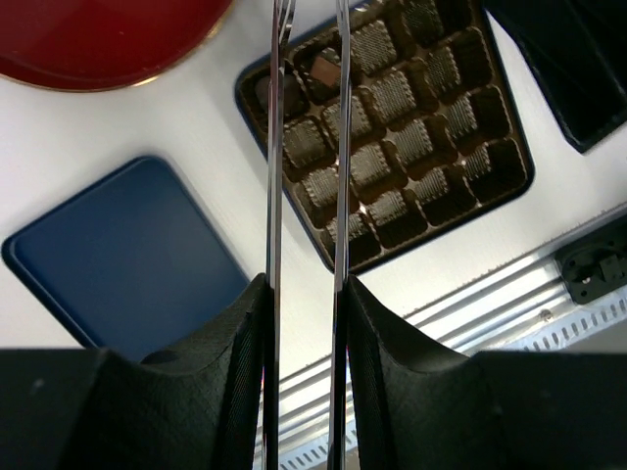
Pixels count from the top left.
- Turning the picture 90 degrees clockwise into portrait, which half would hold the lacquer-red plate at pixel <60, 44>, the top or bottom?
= top
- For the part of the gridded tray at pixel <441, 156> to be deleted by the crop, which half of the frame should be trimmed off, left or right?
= right
